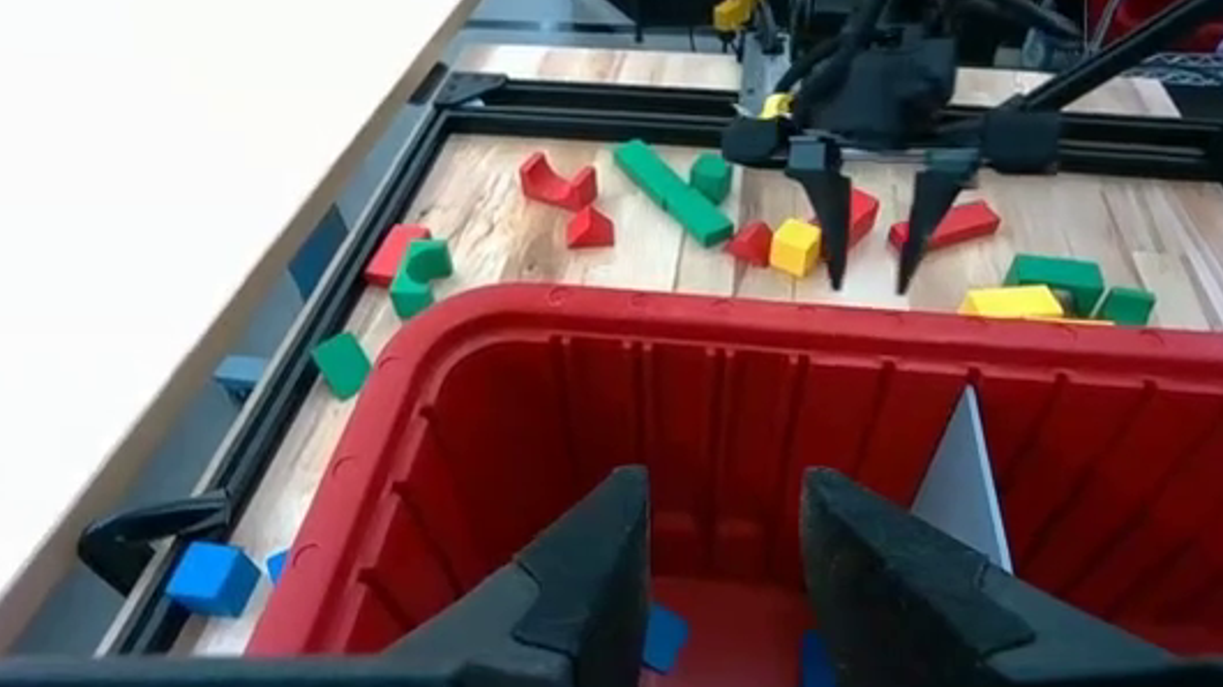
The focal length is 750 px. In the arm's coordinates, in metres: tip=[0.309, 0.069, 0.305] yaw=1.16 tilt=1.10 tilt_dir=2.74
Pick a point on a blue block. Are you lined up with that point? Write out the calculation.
Blue block: at (663, 653)
Going straight down, the gripper lands: below the picture
Offset right in the picture ≈ -0.011 m
Offset up in the picture ≈ 0.096 m
Picture right, in the arm's axes = (cos(yaw), sin(yaw)) = (cos(1.16), sin(1.16)) = (0.399, 0.917)
Picture up, in the arm's axes = (-sin(yaw), cos(yaw)) = (-0.917, 0.399)
Move = offset right * picture right + offset up * picture up = -0.011 * (0.399, 0.917) + 0.096 * (-0.917, 0.399) = (-0.092, 0.028) m
Target = tip + move = (0.309, 0.069) + (-0.092, 0.028) = (0.217, 0.097) m
Distance to move = sqrt((-0.092)^2 + 0.028^2) = 0.096 m
Lined up (within 0.02 m)? 0.096 >= 0.02, so no
